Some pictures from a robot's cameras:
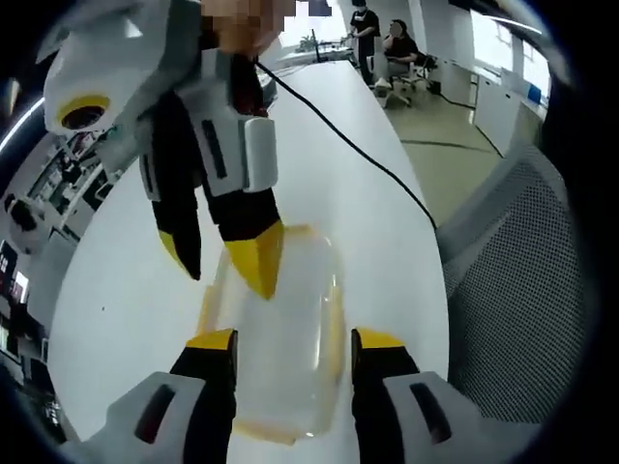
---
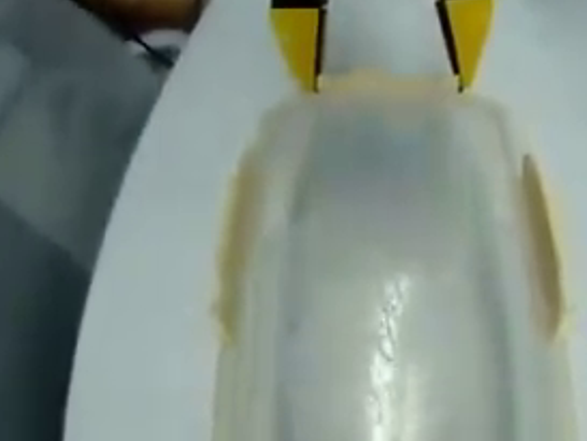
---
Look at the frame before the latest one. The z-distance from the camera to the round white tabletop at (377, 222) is 25.9cm.
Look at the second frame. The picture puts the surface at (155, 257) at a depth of 27.6cm.
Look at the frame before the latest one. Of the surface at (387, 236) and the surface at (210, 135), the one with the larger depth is the surface at (387, 236).
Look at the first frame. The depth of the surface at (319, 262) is 24.4cm.
